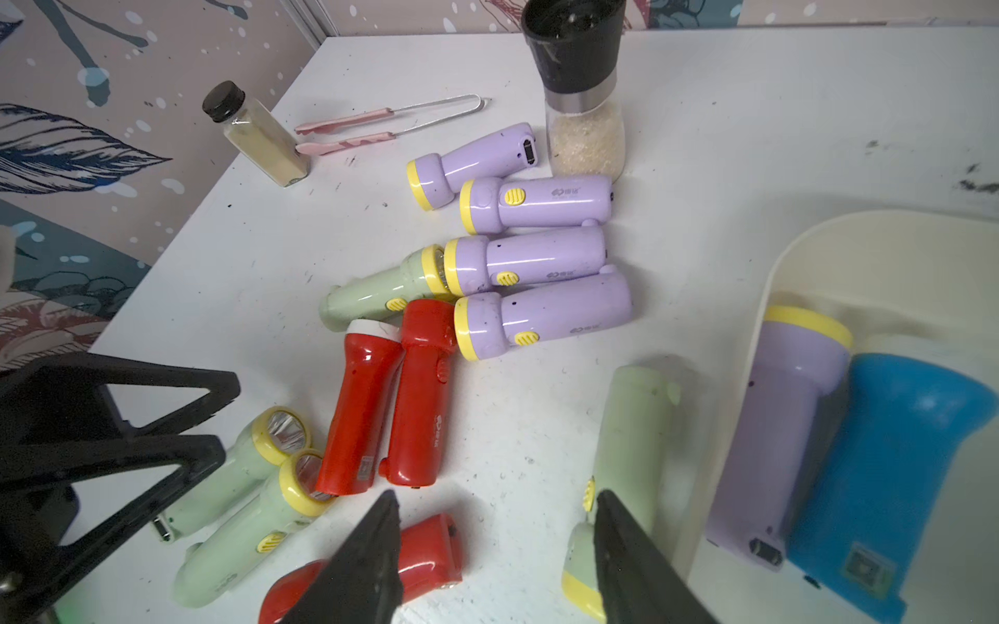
Along the horizontal axis of the image, is the lilac torch @ (784, 421) left or right of the green torch @ (632, 432)?
right
Looking at the picture, is the blue torch @ (886, 476) to the right or to the left of the fingertips?
right
